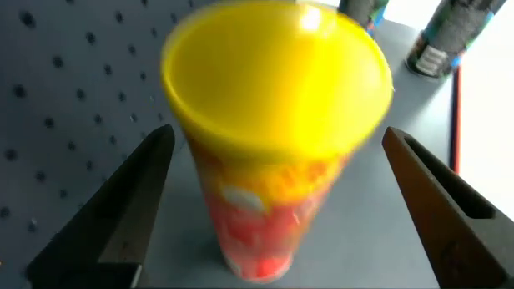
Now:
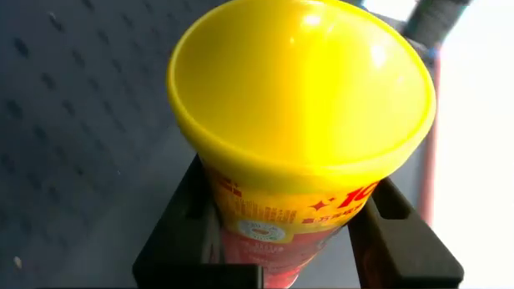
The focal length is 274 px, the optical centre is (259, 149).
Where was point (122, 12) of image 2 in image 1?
[150, 22]
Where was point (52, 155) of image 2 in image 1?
[80, 167]
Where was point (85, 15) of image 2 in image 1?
[115, 26]
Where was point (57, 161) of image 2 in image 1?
[84, 173]
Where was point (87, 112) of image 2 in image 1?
[113, 123]
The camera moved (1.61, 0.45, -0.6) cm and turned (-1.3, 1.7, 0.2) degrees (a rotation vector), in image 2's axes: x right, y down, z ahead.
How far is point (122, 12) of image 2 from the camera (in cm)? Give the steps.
In image 1: (150, 22)
Lens distortion: small
With the camera's turn undone = (150, 22) rotated by (1.3, -1.7, -0.2) degrees = (139, 13)
Shift in x = 139 - 122 = 17 px
Pixels from centre = 139 - 259 = -120 px
Depth = (focal length * move right - pixels from centre * move ahead) / shift = (274 * 1.61 - (-120) * (-0.6)) / 17 = (441.14 - 72) / 17 = 369.14 / 17 = 21.7 cm
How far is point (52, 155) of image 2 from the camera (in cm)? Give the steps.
In image 1: (80, 167)
Lens distortion: small
With the camera's turn undone = (80, 167) rotated by (1.3, -1.7, -0.2) degrees = (68, 162)
Shift in x = 68 - 52 = 16 px
Pixels from centre = 68 - 259 = -191 px
Depth = (focal length * move right - pixels from centre * move ahead) / shift = (274 * 1.61 - (-191) * (-0.6)) / 16 = (441.14 - 114.6) / 16 = 326.54 / 16 = 20.4 cm
